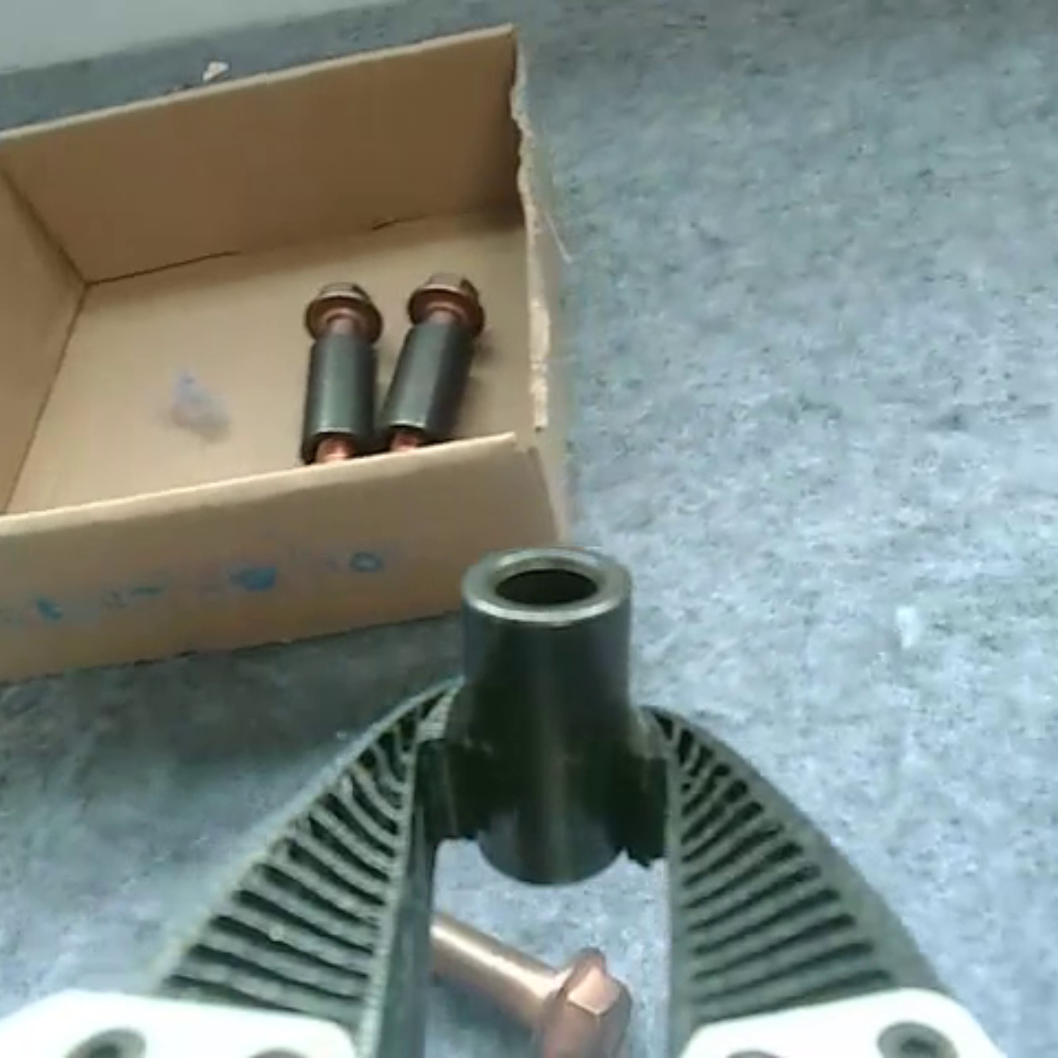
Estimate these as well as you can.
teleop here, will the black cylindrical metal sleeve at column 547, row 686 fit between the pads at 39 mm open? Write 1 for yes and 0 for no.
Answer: 1
